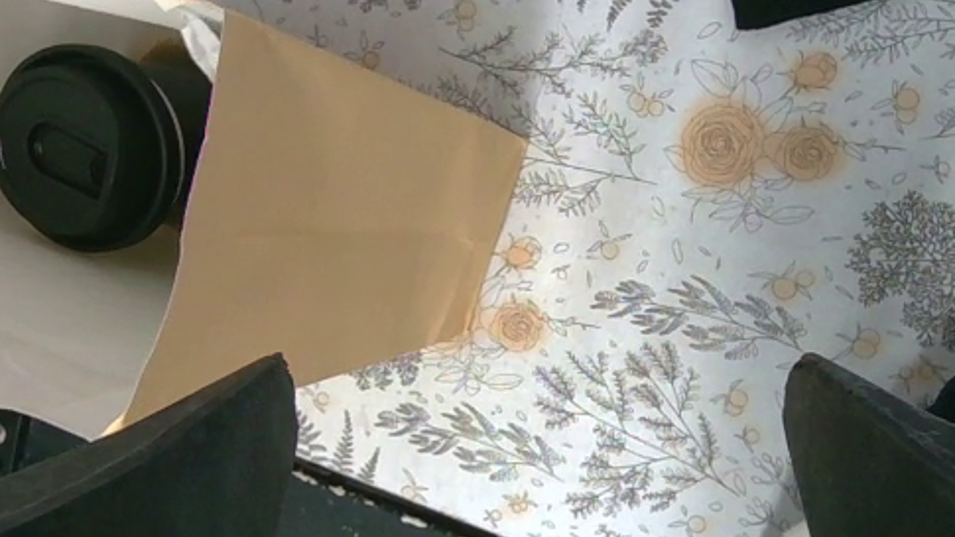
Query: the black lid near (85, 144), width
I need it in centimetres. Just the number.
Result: 8.3
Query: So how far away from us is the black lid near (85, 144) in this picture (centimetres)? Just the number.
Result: 35.0
